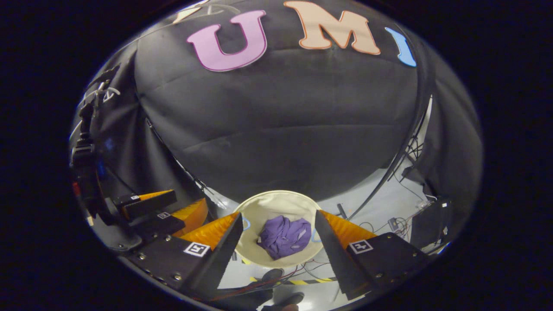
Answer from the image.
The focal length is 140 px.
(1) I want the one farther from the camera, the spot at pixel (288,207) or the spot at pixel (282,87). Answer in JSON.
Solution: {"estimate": "spot at pixel (288,207)"}
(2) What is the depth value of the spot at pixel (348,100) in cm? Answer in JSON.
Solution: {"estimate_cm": 44.7}
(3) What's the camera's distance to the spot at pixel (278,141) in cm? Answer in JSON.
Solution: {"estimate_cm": 59.6}
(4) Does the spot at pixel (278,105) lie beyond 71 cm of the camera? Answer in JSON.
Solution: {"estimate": false}
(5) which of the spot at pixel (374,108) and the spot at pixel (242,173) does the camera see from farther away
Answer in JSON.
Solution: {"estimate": "spot at pixel (242,173)"}
